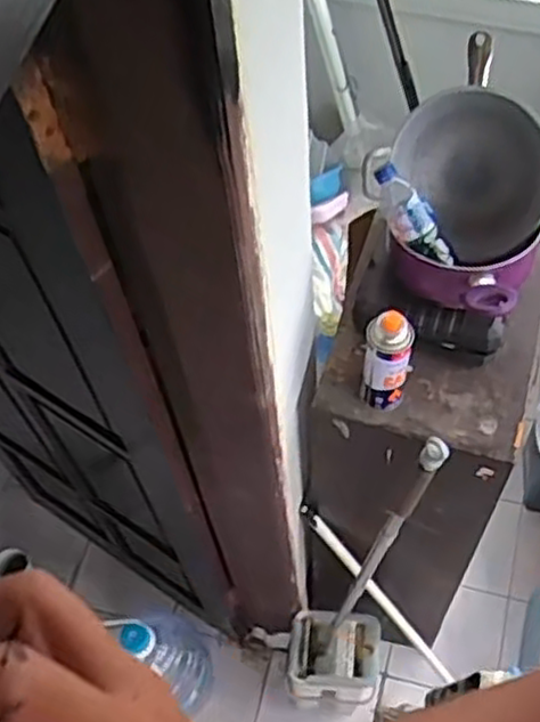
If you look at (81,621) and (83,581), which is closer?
(81,621)

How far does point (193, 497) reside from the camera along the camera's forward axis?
1.414 metres

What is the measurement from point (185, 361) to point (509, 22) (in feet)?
6.580

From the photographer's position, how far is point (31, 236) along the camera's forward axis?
929 mm

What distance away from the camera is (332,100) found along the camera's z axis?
8.145 feet

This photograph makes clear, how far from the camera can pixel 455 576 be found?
1.698 meters

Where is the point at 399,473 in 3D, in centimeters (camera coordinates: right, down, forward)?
(21.8, 19.1, 136.3)

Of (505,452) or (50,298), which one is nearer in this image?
(50,298)

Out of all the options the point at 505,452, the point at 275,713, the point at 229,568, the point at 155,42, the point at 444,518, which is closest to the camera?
the point at 155,42

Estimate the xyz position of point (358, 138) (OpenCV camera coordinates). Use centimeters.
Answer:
(28.6, -70.0, 266.8)

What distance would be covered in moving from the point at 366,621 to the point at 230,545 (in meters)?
0.487

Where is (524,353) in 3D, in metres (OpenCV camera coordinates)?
(0.417, -0.013, 1.315)

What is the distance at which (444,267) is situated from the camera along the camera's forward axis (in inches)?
48.62

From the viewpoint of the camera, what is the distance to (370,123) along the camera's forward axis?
268.9 cm

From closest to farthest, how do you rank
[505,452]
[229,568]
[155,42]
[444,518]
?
[155,42] < [505,452] < [444,518] < [229,568]

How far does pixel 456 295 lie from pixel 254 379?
0.372 m

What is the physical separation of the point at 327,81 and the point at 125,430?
5.053 ft

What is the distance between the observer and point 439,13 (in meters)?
2.479

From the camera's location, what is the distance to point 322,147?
2564mm

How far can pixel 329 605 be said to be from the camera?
1.816 m

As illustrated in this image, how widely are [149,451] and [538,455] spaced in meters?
1.265

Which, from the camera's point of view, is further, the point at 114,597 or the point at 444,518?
the point at 114,597

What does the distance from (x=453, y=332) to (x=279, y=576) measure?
2.312 ft
